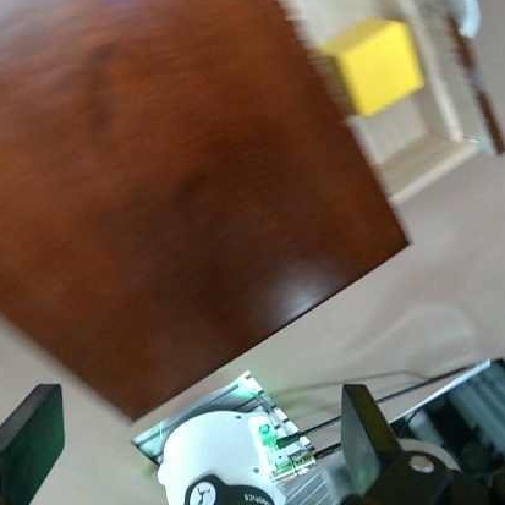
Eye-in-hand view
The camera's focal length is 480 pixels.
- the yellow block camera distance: 32cm
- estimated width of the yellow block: 6cm
